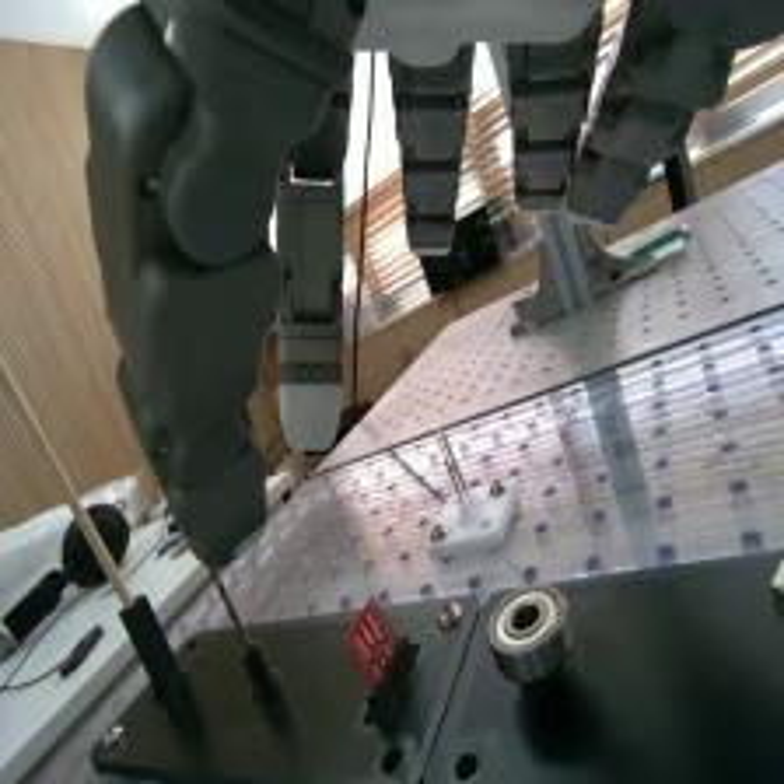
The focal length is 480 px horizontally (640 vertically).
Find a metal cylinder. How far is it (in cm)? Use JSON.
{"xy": [530, 631], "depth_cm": 13.6}
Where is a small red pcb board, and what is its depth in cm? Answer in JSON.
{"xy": [372, 642], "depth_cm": 17.2}
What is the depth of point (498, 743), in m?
0.133
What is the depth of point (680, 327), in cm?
32.3
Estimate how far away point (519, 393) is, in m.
0.376
